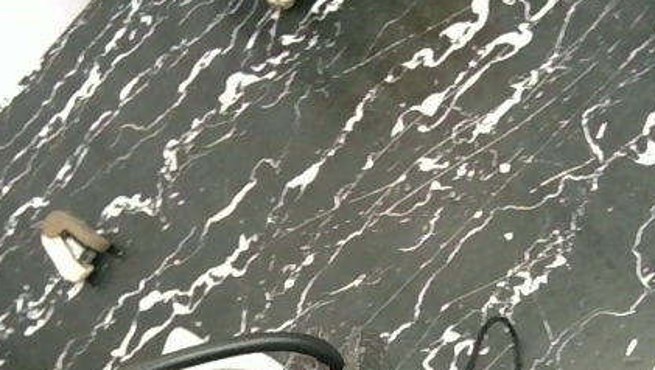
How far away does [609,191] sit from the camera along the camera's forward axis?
15.98 inches

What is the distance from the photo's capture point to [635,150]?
40.9 centimetres

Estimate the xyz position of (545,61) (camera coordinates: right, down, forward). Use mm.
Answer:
(151, -85, 466)

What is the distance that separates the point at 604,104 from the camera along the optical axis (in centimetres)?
43.1

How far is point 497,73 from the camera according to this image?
48.0 cm

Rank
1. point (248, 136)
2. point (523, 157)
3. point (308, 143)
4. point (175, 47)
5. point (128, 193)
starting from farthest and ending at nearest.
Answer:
point (175, 47), point (128, 193), point (248, 136), point (308, 143), point (523, 157)

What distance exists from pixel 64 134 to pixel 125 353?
258mm

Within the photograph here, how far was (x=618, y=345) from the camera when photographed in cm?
36.5

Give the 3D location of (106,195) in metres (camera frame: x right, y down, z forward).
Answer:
(-0.198, 0.011, 0.627)

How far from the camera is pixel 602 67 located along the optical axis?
0.444 m

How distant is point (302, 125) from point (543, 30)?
19.5cm

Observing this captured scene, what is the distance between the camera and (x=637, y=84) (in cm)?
42.7

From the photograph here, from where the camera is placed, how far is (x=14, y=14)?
2.590ft

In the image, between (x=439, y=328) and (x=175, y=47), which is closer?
(x=439, y=328)

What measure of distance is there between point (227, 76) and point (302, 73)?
0.256 ft

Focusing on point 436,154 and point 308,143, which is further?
point 308,143

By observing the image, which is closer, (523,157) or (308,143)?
(523,157)

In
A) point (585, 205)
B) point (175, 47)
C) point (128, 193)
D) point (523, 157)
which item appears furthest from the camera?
point (175, 47)

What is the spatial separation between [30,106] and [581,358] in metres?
0.612

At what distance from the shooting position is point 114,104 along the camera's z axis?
67.2cm

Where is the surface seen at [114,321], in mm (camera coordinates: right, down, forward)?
(-174, 113, 559)

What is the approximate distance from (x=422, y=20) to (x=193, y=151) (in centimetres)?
22.1

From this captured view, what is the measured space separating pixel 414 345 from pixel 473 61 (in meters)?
0.211
